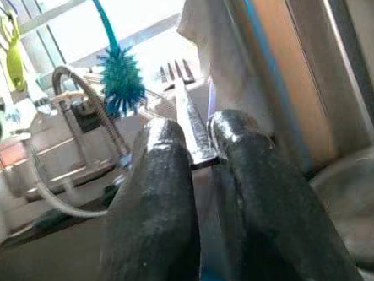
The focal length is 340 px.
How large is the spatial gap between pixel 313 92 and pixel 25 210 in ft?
1.857

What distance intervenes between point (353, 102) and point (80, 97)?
45.1 centimetres

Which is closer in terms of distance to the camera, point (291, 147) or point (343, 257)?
point (343, 257)

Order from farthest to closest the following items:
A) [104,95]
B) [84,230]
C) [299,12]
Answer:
1. [84,230]
2. [104,95]
3. [299,12]

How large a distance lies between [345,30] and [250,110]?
0.151m

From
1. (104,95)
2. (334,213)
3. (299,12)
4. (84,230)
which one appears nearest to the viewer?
(334,213)

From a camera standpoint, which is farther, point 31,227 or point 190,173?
point 31,227

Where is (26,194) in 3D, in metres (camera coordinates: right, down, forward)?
(-0.290, 0.097, 0.593)

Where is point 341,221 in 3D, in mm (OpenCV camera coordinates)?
(109, 57, 244)

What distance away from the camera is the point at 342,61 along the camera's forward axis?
0.327 metres

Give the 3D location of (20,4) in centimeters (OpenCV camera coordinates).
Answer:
(-32.1, -26.3, 62.9)

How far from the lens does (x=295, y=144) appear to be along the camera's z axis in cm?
35.7

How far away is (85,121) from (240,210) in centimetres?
57.2

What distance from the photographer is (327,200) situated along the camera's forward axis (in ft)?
0.872

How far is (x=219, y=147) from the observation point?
88 mm

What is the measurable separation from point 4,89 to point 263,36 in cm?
45.5

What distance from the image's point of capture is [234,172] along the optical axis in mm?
69

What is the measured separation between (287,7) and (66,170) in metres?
0.480

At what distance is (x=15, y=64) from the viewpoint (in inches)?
21.75

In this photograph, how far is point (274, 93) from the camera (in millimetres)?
349

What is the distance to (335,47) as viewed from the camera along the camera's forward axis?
324mm

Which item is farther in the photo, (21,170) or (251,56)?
(21,170)

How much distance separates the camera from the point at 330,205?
10.30 inches
